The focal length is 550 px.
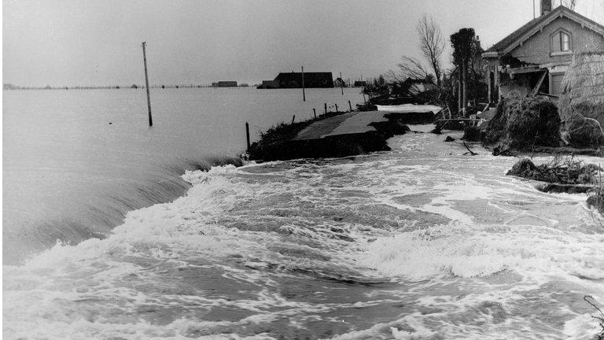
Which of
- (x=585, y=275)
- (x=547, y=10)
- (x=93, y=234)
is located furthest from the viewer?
(x=547, y=10)

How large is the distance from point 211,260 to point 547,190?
30.0 ft

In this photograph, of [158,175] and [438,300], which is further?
[158,175]

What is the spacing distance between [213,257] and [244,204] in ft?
16.1

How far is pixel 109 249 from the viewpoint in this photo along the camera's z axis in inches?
386

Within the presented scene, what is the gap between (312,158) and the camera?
22.6 metres

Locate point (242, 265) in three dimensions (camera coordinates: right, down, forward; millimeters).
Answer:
(-962, 1549, 8883)

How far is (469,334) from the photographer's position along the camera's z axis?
20.3 ft

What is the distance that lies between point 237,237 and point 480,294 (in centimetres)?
508

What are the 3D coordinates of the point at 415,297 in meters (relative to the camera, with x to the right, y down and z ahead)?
(1.54, 1.73, 7.41)

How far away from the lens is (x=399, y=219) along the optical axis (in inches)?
479

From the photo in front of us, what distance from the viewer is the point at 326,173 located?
734 inches

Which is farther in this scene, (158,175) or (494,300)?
(158,175)

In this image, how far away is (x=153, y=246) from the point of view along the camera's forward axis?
9.93 m

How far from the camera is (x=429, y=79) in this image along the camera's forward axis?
42.6 metres

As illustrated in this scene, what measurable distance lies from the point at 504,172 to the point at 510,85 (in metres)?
11.6

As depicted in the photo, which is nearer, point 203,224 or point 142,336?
point 142,336

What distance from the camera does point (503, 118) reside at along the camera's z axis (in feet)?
73.7

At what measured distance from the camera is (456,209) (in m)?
12.6

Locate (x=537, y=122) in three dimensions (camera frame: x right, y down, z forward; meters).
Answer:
(8.90, -1.80, 20.72)

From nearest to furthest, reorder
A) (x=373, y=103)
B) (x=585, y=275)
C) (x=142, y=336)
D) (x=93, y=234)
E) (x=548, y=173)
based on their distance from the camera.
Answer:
(x=142, y=336), (x=585, y=275), (x=93, y=234), (x=548, y=173), (x=373, y=103)

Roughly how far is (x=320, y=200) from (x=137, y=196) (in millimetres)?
5145

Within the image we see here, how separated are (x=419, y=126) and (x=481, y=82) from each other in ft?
34.5
